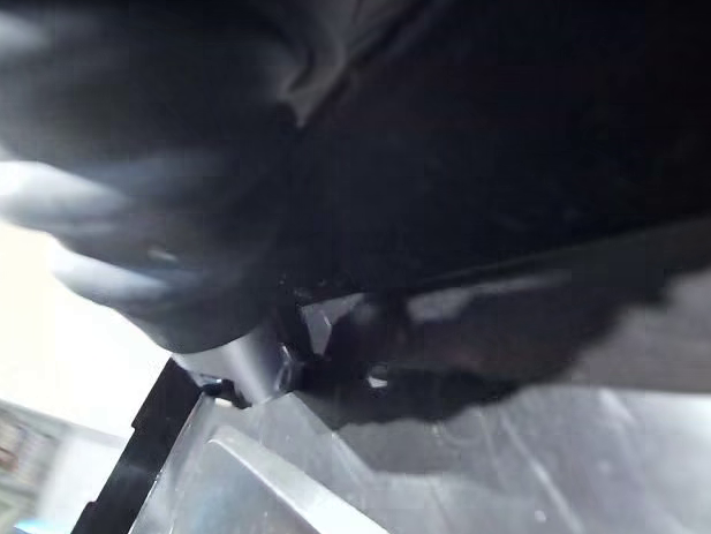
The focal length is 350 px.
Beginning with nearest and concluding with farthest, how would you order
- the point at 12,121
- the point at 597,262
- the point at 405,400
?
the point at 12,121 < the point at 597,262 < the point at 405,400

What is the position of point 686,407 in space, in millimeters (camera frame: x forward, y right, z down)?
(47, 45, 19)

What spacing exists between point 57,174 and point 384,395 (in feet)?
0.269

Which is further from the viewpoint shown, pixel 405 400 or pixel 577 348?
pixel 405 400

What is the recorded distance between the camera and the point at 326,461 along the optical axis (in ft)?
0.316

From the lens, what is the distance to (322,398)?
0.109 meters

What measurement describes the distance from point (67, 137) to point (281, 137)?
1.23 inches

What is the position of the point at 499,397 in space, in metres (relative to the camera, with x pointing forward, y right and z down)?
(0.067, 0.028, 0.025)

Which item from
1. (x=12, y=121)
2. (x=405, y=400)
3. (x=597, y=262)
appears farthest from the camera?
(x=405, y=400)

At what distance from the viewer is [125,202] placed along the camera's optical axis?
6.0cm

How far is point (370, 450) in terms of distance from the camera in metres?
0.087

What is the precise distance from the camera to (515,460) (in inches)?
2.38

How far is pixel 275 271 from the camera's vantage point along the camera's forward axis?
87mm

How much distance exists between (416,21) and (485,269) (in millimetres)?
51

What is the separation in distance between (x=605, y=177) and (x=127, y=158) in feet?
0.257

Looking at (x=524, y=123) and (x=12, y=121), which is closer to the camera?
(x=12, y=121)

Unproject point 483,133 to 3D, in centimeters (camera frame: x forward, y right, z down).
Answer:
(6.6, 2.4, -2.5)

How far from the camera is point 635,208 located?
61 millimetres

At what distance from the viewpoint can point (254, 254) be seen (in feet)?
0.245

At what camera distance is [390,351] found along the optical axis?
9.3 centimetres

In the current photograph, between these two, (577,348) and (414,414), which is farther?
(414,414)

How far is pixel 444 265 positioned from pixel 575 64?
4.5 centimetres
